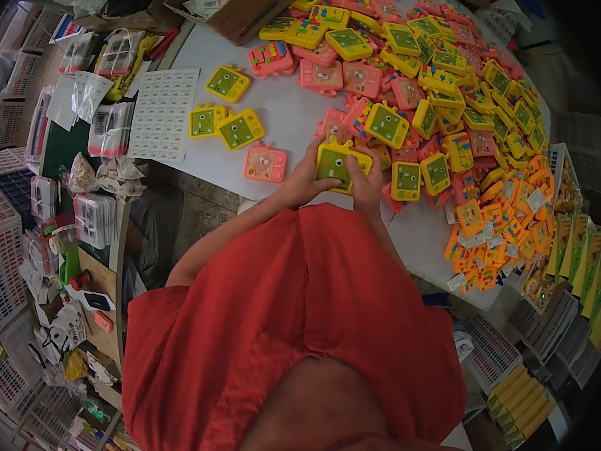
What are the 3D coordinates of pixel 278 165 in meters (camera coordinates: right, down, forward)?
(-0.055, -0.152, 0.573)

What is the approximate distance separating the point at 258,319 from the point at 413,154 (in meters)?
0.591

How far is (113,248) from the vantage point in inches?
25.08

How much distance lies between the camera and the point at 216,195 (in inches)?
51.75

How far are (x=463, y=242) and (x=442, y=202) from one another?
147mm

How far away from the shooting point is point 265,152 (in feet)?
1.847

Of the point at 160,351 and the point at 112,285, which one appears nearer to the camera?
the point at 160,351

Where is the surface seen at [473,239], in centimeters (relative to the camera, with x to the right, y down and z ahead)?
(56.8, 3.9, 59.5)

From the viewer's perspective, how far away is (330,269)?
9.88 inches

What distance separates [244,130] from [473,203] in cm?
70.4

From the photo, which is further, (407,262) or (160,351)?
(407,262)

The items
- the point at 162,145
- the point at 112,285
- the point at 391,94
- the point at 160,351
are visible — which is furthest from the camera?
the point at 112,285

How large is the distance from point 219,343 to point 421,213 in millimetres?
662

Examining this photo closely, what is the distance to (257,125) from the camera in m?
0.533

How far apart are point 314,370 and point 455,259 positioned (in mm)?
685

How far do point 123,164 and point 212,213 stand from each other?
0.798 meters

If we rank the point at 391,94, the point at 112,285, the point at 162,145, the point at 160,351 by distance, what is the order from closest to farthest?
the point at 160,351 < the point at 391,94 < the point at 162,145 < the point at 112,285

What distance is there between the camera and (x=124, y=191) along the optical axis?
57.9 centimetres

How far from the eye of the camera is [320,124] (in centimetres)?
55.3

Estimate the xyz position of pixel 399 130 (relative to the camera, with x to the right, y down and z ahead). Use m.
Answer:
(0.249, -0.232, 0.496)

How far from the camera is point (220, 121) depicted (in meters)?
0.502

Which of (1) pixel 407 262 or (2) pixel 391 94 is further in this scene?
(1) pixel 407 262

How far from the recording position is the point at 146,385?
0.441 ft
